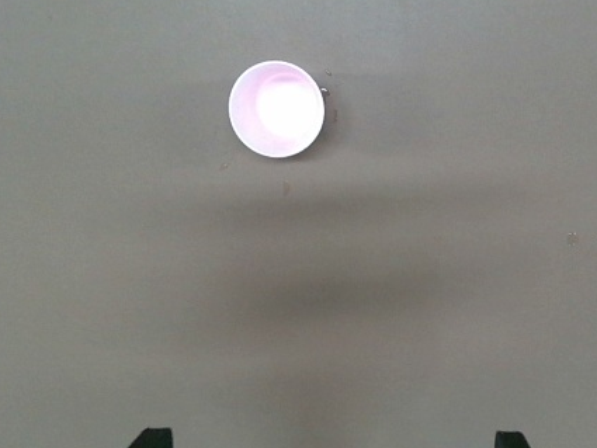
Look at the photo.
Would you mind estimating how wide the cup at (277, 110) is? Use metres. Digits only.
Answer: 0.077
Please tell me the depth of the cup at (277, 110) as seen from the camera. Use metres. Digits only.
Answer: 0.469
